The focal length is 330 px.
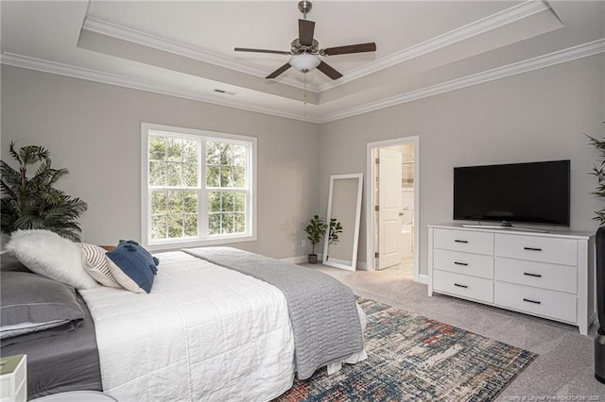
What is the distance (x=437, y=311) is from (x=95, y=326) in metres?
3.12

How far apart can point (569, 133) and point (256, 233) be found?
4.12 meters

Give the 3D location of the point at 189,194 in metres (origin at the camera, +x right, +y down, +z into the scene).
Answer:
(-1.60, -0.09, 4.65)

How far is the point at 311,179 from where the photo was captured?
6.03 m

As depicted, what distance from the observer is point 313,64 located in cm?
284

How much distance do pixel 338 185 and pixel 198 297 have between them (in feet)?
13.9

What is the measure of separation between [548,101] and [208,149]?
13.8ft

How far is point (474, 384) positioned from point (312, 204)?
421 centimetres

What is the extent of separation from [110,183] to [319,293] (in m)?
3.18

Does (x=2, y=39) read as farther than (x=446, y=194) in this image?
No

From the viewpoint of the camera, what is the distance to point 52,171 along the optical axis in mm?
3352

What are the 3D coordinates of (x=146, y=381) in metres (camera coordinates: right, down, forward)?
(-0.69, 0.80, 1.46)

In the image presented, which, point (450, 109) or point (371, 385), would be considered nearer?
point (371, 385)

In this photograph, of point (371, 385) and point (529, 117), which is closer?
point (371, 385)

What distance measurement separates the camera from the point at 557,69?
341 centimetres

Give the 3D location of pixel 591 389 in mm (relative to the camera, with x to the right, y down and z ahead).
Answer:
(1800, 1175, 2045)

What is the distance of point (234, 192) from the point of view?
5.12m

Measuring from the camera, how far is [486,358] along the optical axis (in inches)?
96.0

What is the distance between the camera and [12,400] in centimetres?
100

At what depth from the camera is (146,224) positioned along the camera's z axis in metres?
4.23

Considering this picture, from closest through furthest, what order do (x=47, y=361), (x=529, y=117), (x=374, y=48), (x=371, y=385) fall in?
(x=47, y=361) → (x=371, y=385) → (x=374, y=48) → (x=529, y=117)

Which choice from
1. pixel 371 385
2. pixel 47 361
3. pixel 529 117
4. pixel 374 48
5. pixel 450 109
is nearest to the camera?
pixel 47 361

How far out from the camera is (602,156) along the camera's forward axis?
10.2 feet
